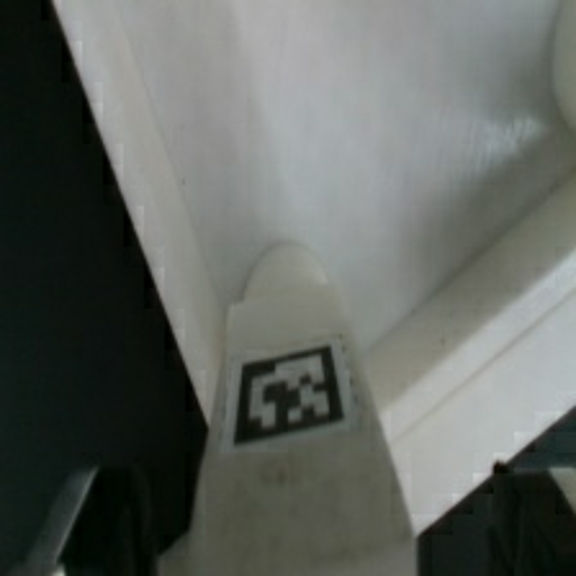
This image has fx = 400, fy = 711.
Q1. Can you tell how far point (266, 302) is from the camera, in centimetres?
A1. 11.3 centimeters

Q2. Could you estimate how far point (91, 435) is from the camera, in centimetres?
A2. 14.9 centimeters

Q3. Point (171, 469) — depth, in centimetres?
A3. 15.4 centimeters

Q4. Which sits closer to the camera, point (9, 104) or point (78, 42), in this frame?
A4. Point (78, 42)

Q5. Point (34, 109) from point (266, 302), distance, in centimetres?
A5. 8.3 centimeters

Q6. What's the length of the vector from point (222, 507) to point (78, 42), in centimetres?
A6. 7.6 centimeters

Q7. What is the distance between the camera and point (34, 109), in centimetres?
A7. 12.8 centimeters

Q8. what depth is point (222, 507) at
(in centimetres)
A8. 6.4 centimeters

